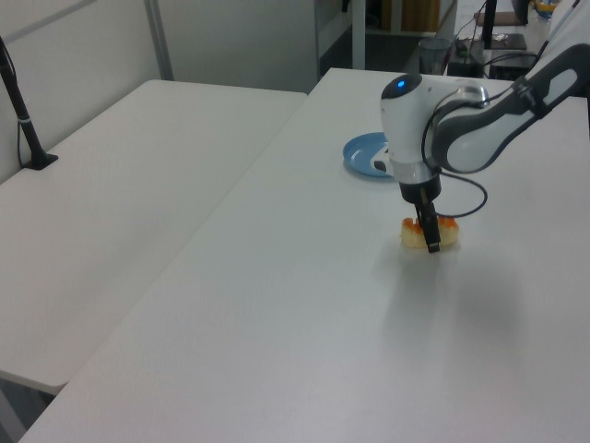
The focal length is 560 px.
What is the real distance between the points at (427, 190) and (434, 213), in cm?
6.7
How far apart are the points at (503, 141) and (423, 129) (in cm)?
13.9
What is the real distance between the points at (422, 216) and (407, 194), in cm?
5.3
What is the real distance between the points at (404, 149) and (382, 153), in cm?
9.0
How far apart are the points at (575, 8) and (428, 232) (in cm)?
43.0
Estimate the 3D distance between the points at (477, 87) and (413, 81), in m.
0.112
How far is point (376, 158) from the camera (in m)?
1.047
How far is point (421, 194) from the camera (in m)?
1.023
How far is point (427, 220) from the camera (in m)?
1.026
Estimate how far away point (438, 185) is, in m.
1.028
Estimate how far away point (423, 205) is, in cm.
103.8
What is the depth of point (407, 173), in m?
0.992
